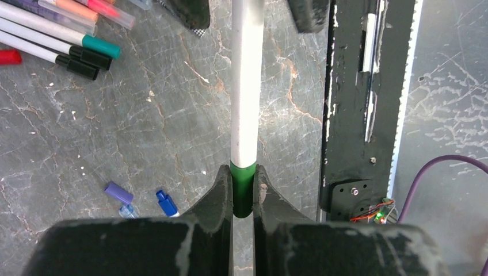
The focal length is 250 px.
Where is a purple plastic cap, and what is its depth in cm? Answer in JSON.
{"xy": [114, 190], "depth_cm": 27.5}
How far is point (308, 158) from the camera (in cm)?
34.1
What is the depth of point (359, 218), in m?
0.386
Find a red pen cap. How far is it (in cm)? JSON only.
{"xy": [14, 58], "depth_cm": 22.0}
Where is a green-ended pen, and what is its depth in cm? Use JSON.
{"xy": [104, 45], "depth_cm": 23.3}
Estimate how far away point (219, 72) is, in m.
0.277
